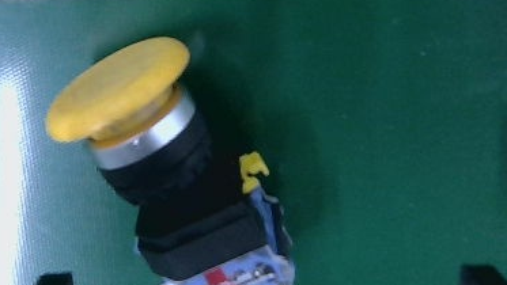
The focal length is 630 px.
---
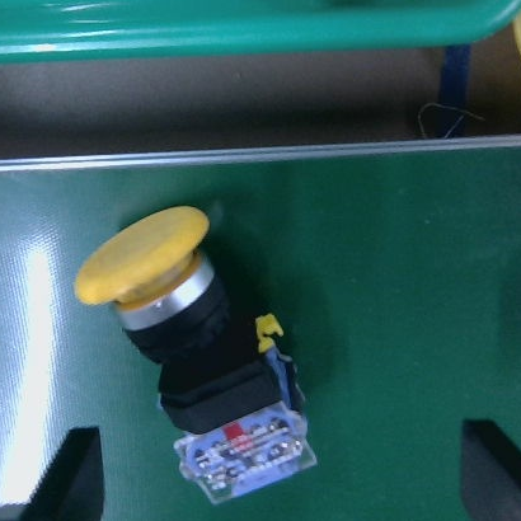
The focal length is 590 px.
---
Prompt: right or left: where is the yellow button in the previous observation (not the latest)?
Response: Left.

